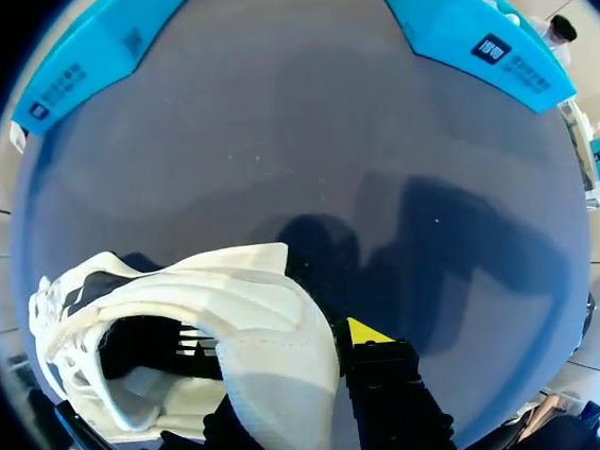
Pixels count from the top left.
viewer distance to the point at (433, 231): 7.4 in.
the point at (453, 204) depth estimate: 7.6 in.
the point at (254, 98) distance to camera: 7.8 in.
